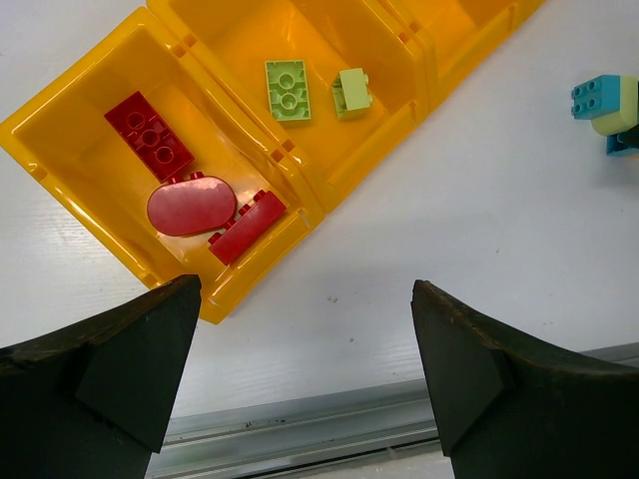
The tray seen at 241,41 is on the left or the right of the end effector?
left
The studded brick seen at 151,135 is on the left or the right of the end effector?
left
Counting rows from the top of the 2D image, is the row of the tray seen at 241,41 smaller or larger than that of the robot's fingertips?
smaller
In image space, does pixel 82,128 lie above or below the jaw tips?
above
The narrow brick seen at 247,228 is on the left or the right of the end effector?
left
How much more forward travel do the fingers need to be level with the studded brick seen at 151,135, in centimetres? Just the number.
16.3
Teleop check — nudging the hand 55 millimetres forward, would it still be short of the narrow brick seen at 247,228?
yes
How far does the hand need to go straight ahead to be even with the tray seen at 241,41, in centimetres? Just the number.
24.9
